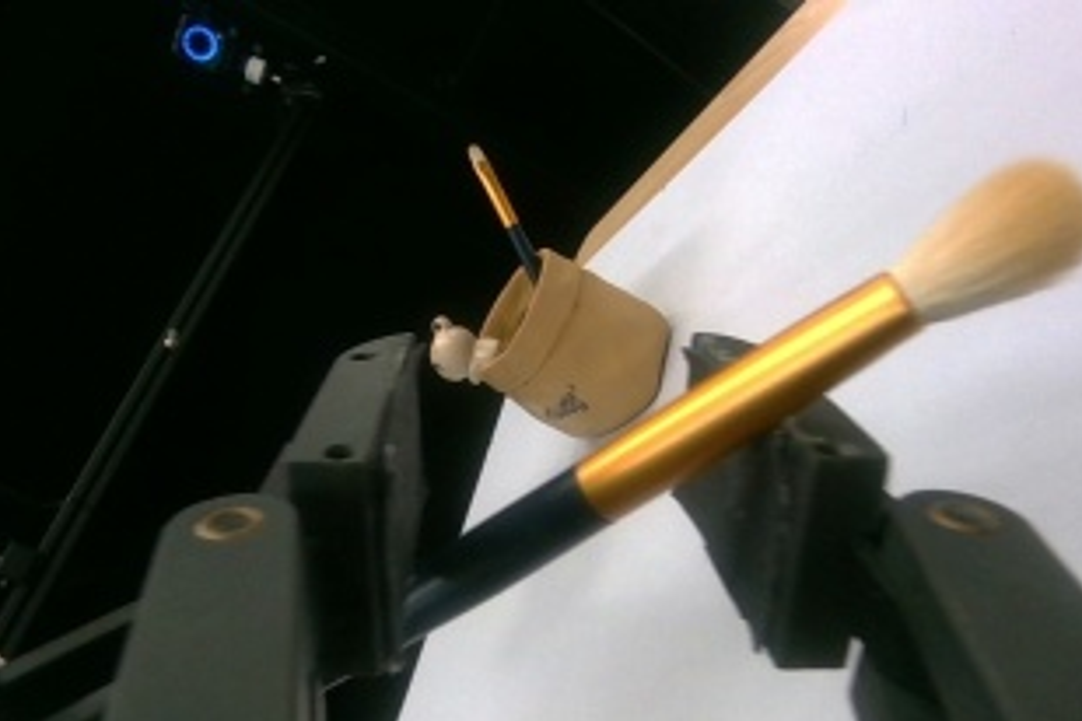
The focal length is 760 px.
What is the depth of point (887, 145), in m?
0.281
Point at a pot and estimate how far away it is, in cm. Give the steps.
Pixel: (583, 344)
Opposite edges: (536, 414), (612, 288)
Apparent size = sqrt((612 - 536)^2 + (414 - 288)^2) = 147 px
Physical size ≈ 7.3 cm
Distance from the camera = focal length * physical size / apparent size = 760 * 7.3 / 147 = 37.7 cm
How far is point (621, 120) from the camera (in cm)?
136.8
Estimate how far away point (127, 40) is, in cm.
115.2
